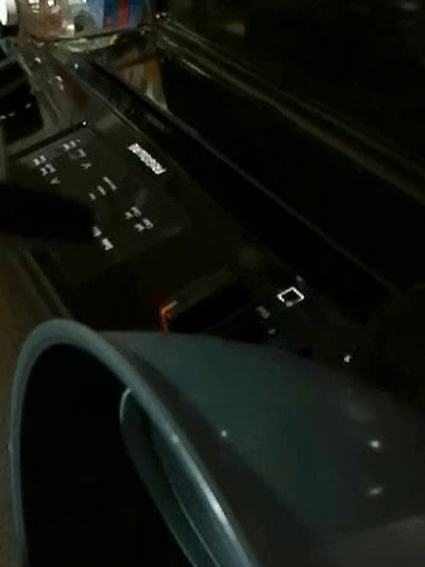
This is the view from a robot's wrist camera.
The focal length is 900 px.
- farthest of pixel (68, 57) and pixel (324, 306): Pixel (68, 57)
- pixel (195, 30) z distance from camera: 0.981 meters
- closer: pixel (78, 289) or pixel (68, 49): Pixel (78, 289)
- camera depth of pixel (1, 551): 0.565 meters
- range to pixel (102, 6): 1.121 meters
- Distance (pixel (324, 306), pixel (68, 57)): 0.587 meters
